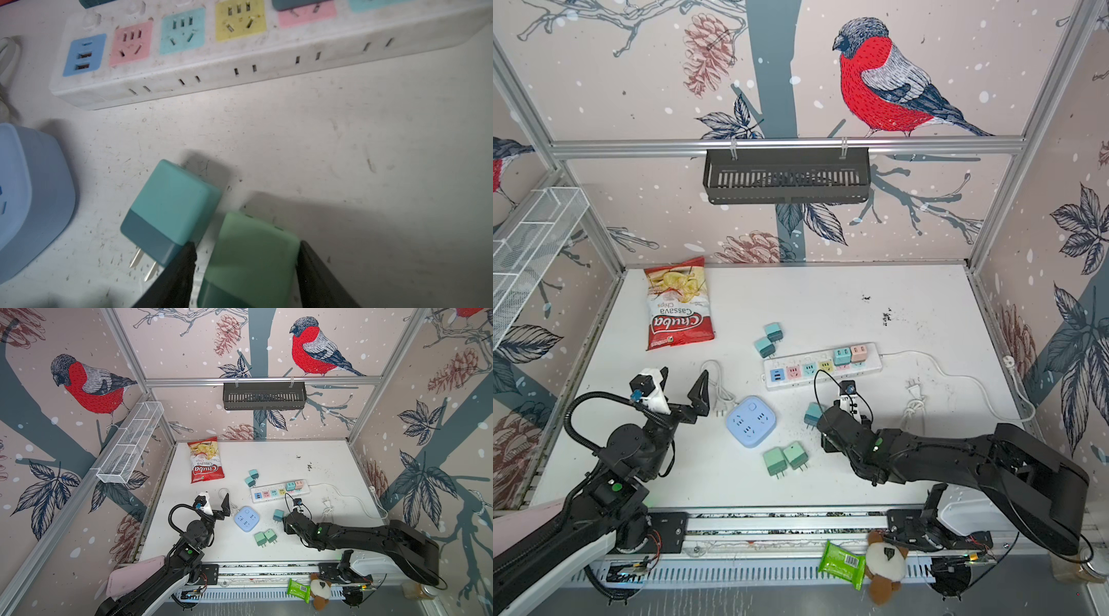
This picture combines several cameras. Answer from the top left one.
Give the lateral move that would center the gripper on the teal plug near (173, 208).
left by 3.9 centimetres
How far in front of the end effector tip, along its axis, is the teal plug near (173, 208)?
1.1 centimetres
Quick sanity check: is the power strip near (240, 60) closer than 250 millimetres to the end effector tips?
yes
